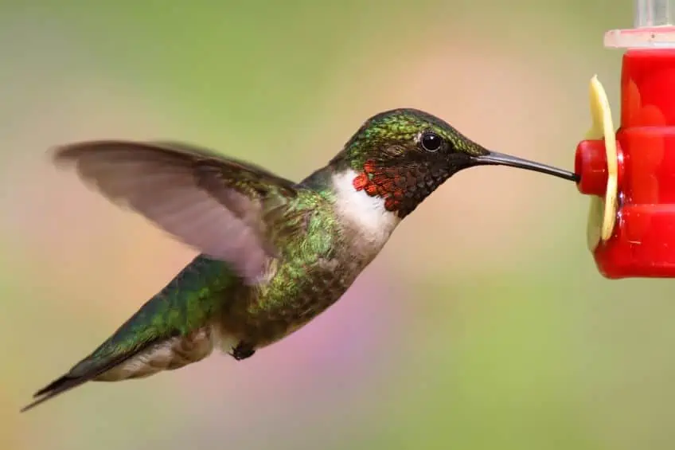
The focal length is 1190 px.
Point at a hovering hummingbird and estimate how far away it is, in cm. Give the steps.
Pixel: (260, 236)
Endpoints: (25, 408), (571, 173)
Apparent span = √((571 − 25)² + (408 − 173)²) = 594 px
Physical span ≈ 8.8 cm
Distance = focal length × physical span / apparent span = 1190 × 8.8 / 594 = 17.6 cm
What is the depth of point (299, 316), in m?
0.179
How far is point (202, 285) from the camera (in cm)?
18.6
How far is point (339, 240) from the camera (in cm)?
17.7
